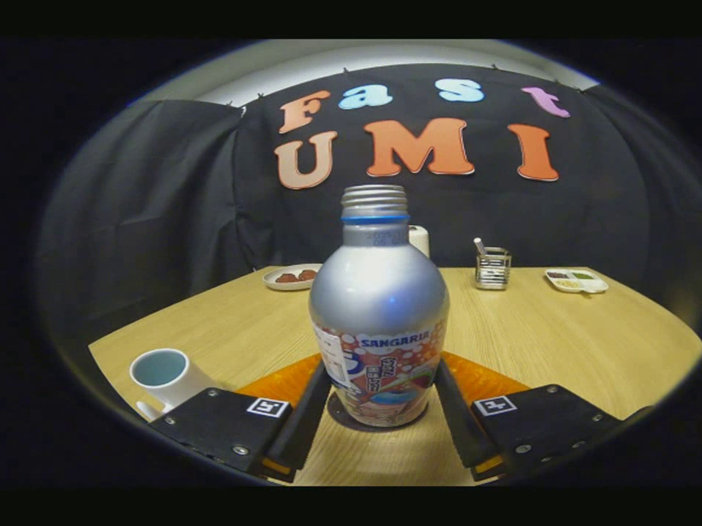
Operator: depth from camera for the wooden table at [559, 336]
A rough figure will do.
Robot: Somewhere near 0.23 m.
Operator: State how much farther from the camera the spot at pixel [555, 201] is than the orange mat at [486, 380]. A rough figure will do.
Robot: Approximately 0.48 m.
Operator: What's the z-distance of the silver bottle at [378, 292] from the camera? A rough figure will do.
Robot: About 0.08 m from the camera.
Operator: Let me know the depth of the small white tray at [575, 280]. A rough figure will do.
Robot: About 0.39 m from the camera.
Operator: Estimate the distance that separates the orange mat at [486, 380] and the small white tray at [575, 280]. A rough figure will do.
Robot: Looks like 0.51 m.
Operator: Taking the spot at pixel [515, 391] as the closer one, how much farther is the spot at pixel [556, 226]? A rough figure will do.
Robot: I'd say 0.52 m.
Operator: In terms of distance to the camera, which is greater: the spot at pixel [274, 223] or the spot at pixel [561, 276]?
Robot: The spot at pixel [274, 223] is farther.
Operator: Is the camera closer to the spot at pixel [409, 161] than to the spot at pixel [501, 261]? Yes or no?
Robot: no
